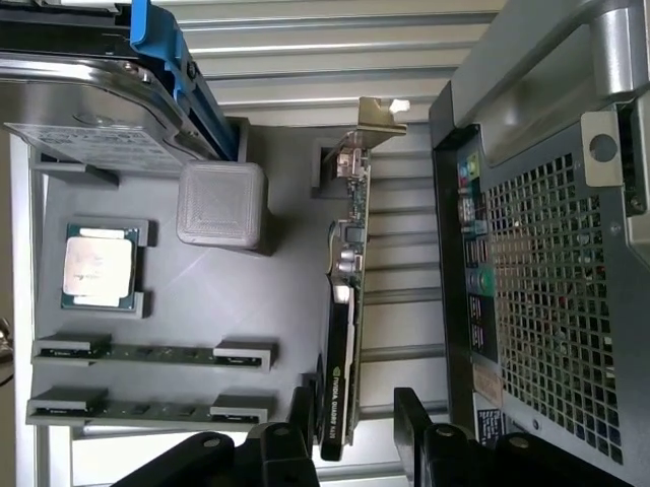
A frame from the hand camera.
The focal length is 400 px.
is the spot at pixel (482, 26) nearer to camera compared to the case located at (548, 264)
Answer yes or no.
No.
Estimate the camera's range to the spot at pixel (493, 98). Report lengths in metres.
Estimated at 0.189 m.
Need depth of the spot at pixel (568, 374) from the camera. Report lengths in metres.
It's 0.162 m away.
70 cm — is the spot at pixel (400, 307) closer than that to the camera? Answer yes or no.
Yes.
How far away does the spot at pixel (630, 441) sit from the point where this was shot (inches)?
About 5.0 in.
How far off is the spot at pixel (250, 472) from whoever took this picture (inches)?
Approximately 3.5 in.
